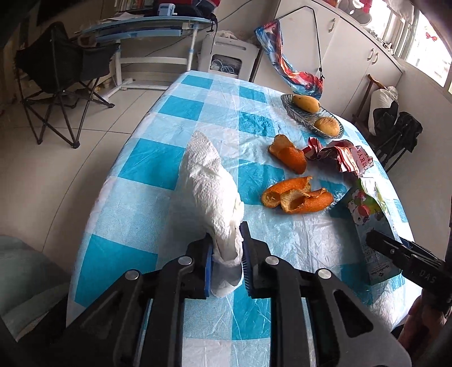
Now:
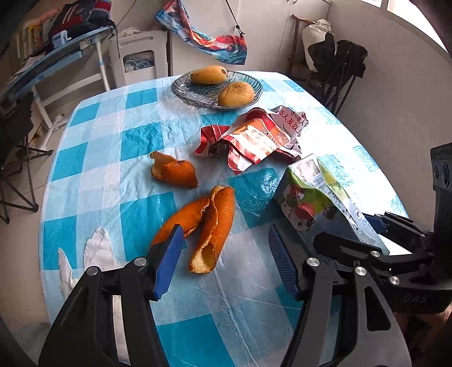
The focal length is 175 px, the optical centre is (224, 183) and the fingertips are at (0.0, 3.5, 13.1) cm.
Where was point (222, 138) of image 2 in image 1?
[326, 148]
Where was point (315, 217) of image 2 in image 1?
[369, 216]
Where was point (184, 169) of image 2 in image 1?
[300, 156]
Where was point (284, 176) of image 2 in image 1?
[353, 187]
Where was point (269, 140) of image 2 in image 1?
[354, 162]
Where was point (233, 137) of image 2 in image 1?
[339, 149]
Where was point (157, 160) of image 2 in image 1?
[276, 142]
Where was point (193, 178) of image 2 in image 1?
[304, 166]
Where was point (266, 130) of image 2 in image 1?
[352, 156]
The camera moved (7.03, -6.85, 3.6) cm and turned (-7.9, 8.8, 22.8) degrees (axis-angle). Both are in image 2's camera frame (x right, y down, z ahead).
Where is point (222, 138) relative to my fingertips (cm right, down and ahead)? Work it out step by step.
Match in image 1: (326, 148)
Lens distortion: too large to triangulate
Depth by eye ≈ 13.5 cm
Right of the camera = (x − centre x) × depth ÷ focal length = (222 − 224) × 13.5 ÷ 175 = -0.2 cm
Down from the camera = (y − centre y) × depth ÷ focal length = (138 − 183) × 13.5 ÷ 175 = -3.5 cm
From the fingertips = (right, down, depth) − fingertips = (-0.2, -3.5, 13.5) − (0.0, 3.5, 13.1) = (-0.2, -7.0, 0.4) cm
Between the fingers? no
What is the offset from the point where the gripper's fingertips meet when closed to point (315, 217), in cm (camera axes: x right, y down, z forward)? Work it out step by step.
Match in image 1: (369, 216)
Lens distortion: too large to triangulate
Depth by eye ≈ 12.1 cm
Right of the camera ≈ 7.1 cm
Down from the camera ≈ 2.7 cm
From the fingertips = (right, down, depth) − fingertips = (7.1, 2.7, 12.1) − (0.0, 3.5, 13.1) = (7.1, -0.8, -1.0) cm
Between the fingers? no
